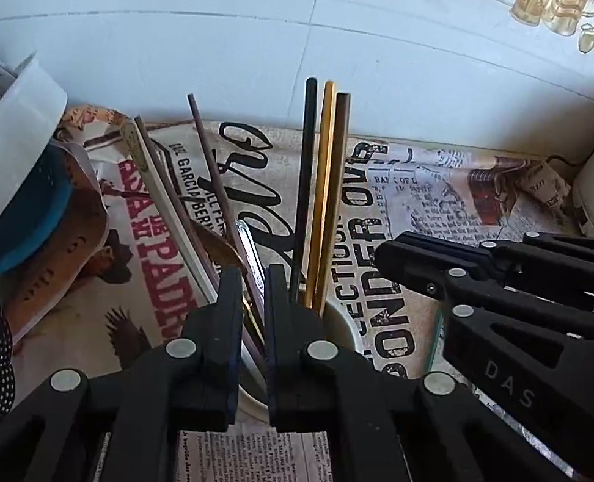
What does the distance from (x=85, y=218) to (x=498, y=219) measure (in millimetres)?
497

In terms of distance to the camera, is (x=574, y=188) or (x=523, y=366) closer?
(x=523, y=366)

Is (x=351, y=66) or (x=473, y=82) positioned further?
(x=473, y=82)

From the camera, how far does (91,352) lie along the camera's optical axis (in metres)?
0.264

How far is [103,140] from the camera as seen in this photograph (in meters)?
0.322

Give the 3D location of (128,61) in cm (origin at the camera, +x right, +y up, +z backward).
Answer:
(-15.6, 16.4, -29.4)

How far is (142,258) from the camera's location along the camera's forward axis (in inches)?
12.69

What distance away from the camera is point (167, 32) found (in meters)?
0.279

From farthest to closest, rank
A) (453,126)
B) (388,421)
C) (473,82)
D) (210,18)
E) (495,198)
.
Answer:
(495,198)
(453,126)
(473,82)
(210,18)
(388,421)

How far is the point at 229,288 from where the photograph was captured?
0.351 ft

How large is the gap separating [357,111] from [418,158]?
9.2 cm

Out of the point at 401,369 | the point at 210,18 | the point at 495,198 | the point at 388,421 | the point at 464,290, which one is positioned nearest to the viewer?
the point at 388,421

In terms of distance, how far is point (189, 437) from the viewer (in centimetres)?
25.1

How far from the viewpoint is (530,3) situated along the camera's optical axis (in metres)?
0.292

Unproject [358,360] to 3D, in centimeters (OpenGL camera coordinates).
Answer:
(1.4, -2.7, -8.1)

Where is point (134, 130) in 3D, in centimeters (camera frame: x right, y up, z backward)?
(-6.7, 4.5, -14.0)

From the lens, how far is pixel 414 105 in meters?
0.398

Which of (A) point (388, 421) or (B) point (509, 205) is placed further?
(B) point (509, 205)

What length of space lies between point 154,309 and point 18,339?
0.120m

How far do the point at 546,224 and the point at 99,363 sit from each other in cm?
60.2

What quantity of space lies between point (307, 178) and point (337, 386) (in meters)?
0.164

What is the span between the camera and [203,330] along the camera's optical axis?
92mm

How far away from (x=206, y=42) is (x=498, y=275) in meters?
0.297
